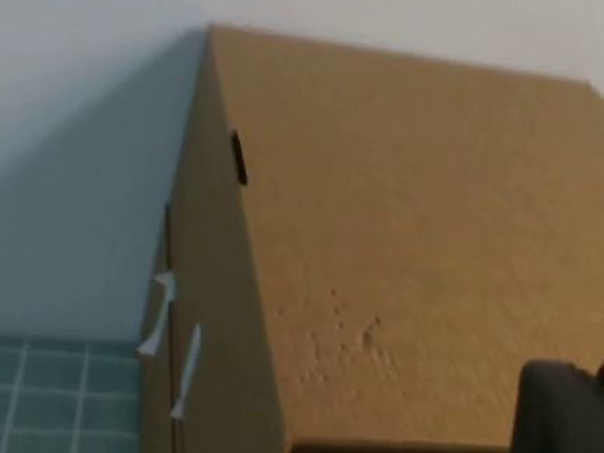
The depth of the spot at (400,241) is 40.7 cm.
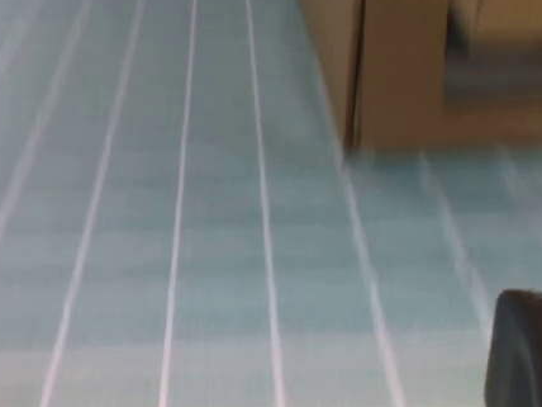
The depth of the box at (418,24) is 41.1 cm.
